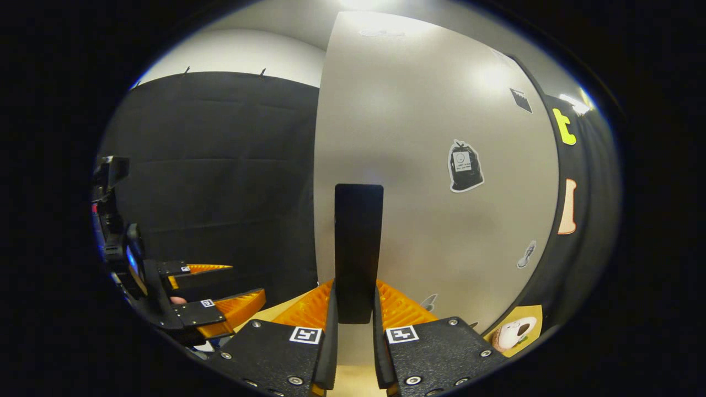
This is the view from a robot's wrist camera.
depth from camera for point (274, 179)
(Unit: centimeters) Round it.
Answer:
72 cm
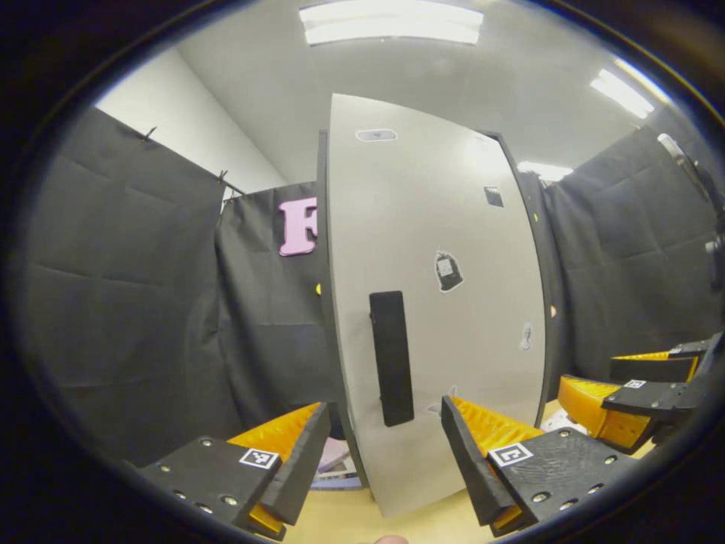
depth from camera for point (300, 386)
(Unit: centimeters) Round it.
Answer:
91 cm
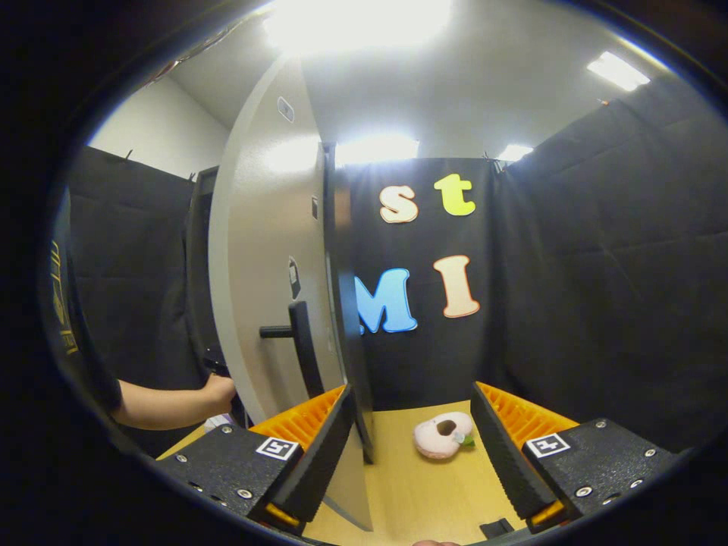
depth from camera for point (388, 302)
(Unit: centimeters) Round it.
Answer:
102 cm
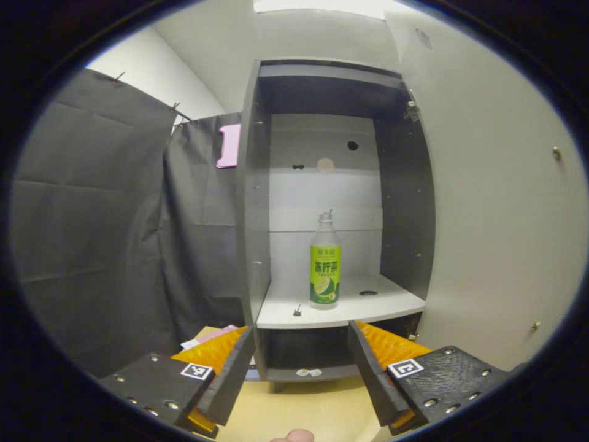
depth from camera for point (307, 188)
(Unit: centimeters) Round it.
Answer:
62 cm
